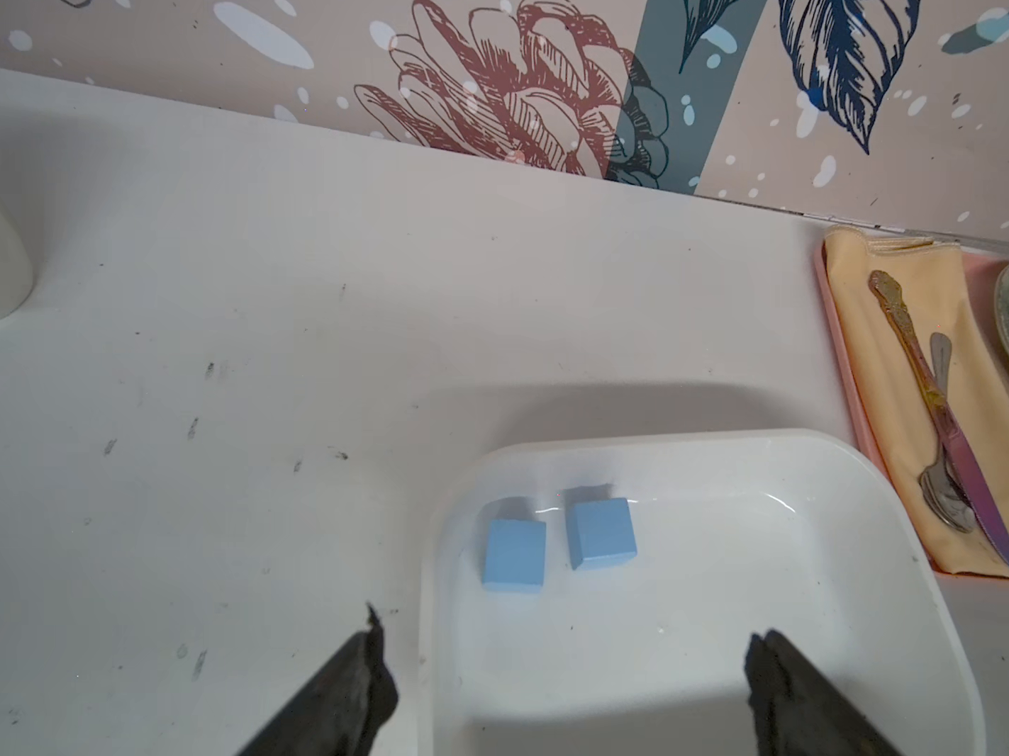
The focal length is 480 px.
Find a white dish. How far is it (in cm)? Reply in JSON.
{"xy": [694, 439], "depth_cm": 24.9}
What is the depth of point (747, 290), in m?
0.390
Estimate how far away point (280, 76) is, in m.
0.383
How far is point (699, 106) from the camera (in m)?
0.398
